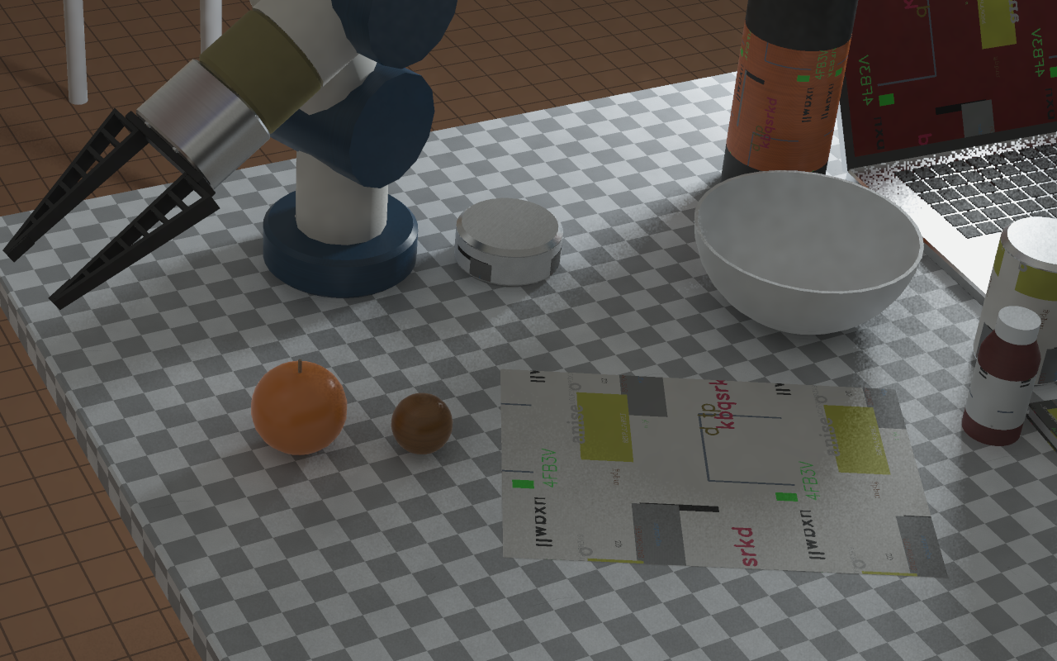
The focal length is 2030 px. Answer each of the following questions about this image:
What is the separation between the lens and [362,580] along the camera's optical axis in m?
1.305

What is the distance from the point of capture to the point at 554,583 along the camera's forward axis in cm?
131.7

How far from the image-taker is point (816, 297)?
4.917 feet

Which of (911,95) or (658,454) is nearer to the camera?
(658,454)

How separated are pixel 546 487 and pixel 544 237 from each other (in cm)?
26.9

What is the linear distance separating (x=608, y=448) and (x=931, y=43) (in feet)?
1.879

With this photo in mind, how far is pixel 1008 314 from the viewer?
1441 millimetres

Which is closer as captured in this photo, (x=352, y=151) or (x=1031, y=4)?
(x=352, y=151)

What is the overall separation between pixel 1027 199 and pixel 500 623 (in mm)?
713

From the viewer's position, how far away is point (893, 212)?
161.0 centimetres

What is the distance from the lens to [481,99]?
10.414 ft

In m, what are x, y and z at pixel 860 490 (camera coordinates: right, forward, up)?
(0.233, 1.422, -0.112)

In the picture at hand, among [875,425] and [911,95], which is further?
[911,95]

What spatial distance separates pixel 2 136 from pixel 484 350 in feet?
5.399

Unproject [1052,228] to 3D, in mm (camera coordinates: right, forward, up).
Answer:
(392, 1521, 76)

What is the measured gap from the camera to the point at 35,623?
215.0 centimetres

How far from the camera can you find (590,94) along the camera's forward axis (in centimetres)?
321.6
